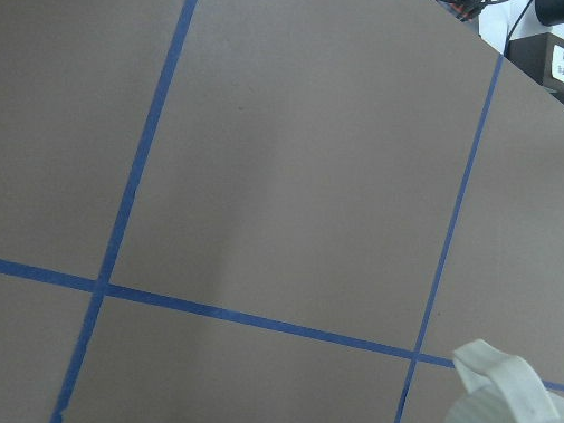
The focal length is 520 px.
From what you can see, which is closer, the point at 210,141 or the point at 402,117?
the point at 210,141

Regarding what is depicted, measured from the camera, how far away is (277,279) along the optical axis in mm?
510

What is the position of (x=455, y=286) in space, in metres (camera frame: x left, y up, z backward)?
(-0.220, -0.095, -0.660)

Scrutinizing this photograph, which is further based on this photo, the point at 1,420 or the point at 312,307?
the point at 312,307

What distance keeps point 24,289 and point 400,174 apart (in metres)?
0.400

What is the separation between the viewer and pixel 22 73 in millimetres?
376

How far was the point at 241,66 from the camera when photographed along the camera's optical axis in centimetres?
47.2

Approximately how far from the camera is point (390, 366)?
1.988ft

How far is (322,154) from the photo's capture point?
52.9 centimetres

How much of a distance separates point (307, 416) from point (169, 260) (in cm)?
23.5

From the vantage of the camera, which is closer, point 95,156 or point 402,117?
point 95,156

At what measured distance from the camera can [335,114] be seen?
535 mm

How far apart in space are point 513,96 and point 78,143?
0.557 metres

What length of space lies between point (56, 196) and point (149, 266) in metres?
0.093

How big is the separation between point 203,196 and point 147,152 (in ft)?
0.207

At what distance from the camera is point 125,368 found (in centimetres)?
43.2

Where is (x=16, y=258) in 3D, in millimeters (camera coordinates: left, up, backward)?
(197, -35, -381)

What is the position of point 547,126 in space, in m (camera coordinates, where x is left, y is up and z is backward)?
(-0.377, 0.120, -0.743)

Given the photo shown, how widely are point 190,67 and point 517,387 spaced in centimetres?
34.3

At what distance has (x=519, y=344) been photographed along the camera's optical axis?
2.461 ft

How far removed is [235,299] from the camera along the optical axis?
485 mm

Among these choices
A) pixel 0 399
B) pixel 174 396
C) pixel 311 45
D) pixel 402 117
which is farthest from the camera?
pixel 402 117

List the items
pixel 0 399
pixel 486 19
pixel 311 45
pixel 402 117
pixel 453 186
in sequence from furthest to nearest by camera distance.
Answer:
pixel 486 19, pixel 453 186, pixel 402 117, pixel 311 45, pixel 0 399
